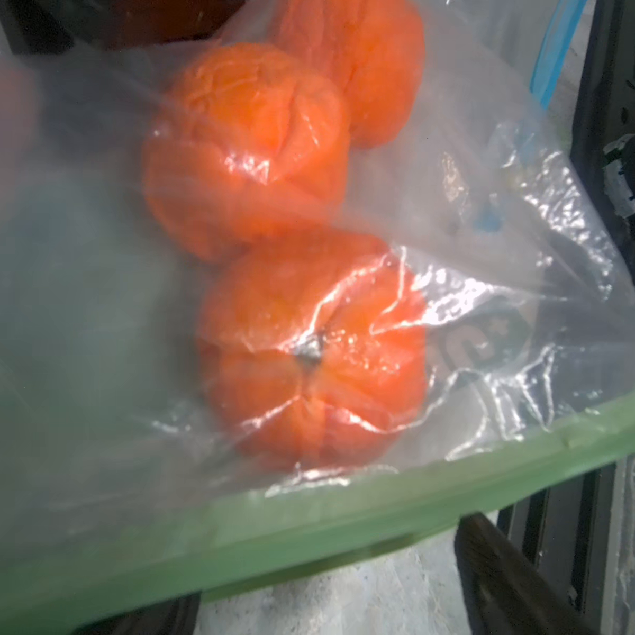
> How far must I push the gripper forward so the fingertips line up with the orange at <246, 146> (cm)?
Close to 4.0 cm.
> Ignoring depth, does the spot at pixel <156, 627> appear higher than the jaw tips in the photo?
No.
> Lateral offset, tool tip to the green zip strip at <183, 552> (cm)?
Roughly 3.2 cm to the left for the green zip strip at <183, 552>.
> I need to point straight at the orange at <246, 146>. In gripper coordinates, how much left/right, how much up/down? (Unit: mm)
In the gripper's frame, pointing the fingers straight at the orange at <246, 146> calls for a shift of 22 mm to the left and 84 mm up.
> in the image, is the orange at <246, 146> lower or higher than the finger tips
The orange at <246, 146> is higher in the image.
